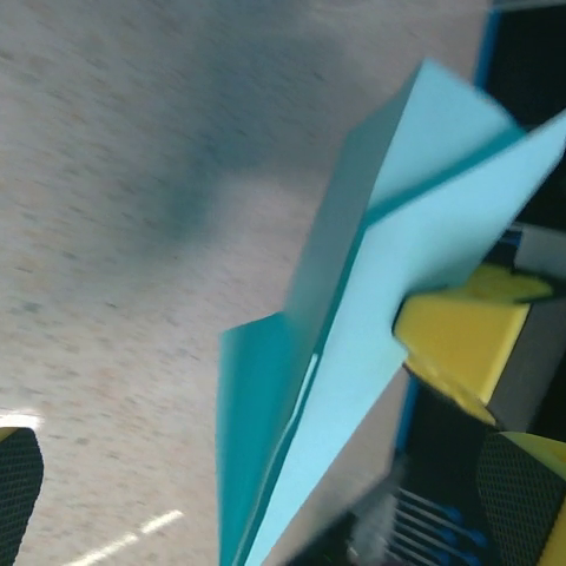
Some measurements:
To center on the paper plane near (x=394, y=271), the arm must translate right.
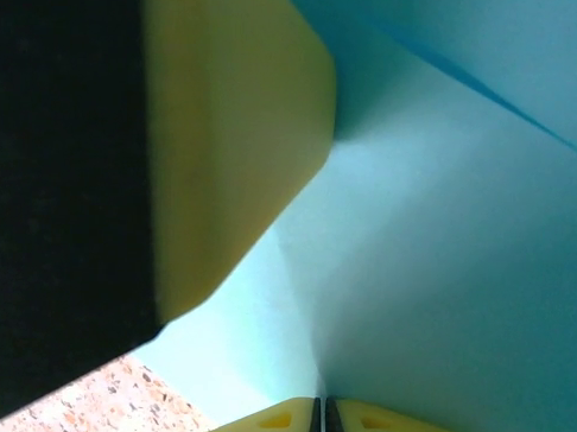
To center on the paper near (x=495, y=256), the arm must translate right.
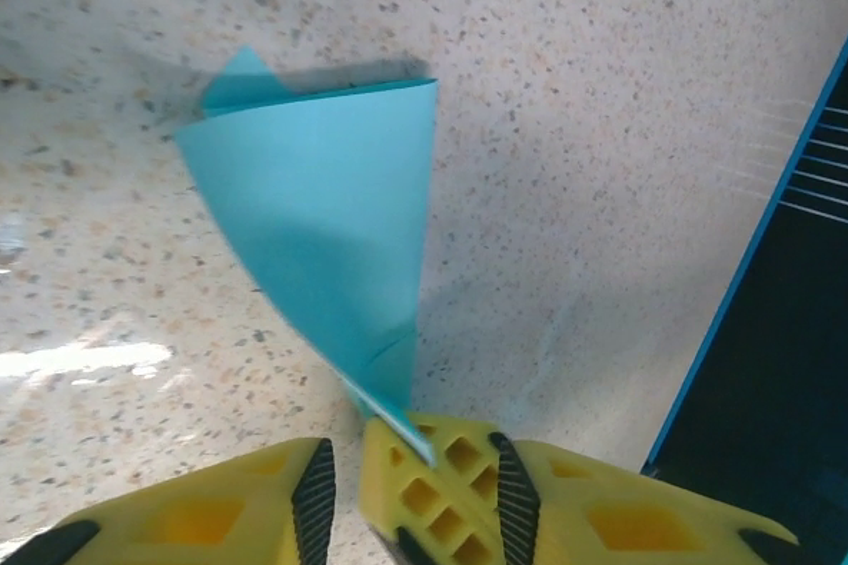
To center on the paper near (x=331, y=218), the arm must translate left.
